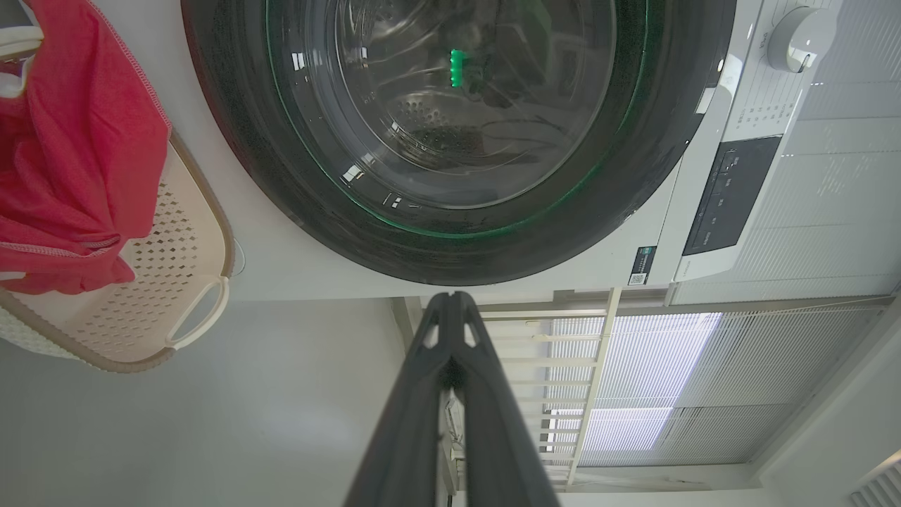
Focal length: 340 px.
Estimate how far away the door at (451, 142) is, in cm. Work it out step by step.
Actual size ≈ 46.0 cm
Endpoints: (229, 142), (689, 142)
Size in the image = 689 - 229 = 460 px
Depth = focal length * actual size / size in the image = 340 * 46.0 / 460 = 34.0 cm
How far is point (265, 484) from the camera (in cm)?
72.3
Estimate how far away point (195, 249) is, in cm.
43.6
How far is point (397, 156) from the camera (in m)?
0.42
